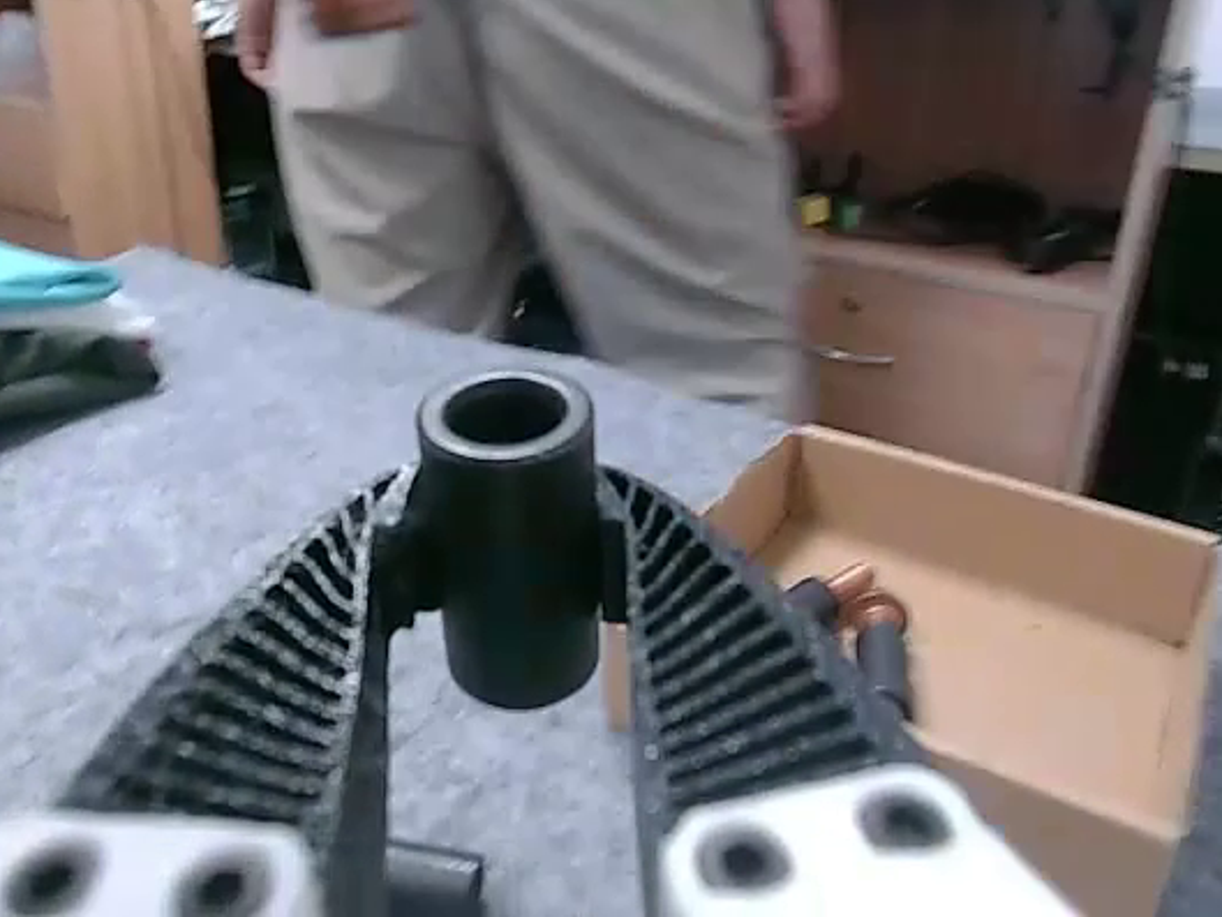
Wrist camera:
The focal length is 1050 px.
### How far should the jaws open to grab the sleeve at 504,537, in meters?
Something like 0.020 meters.

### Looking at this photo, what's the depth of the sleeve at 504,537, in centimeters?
I'd estimate 11.6 centimeters.

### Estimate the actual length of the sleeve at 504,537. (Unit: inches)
My estimate is 1.7 inches.

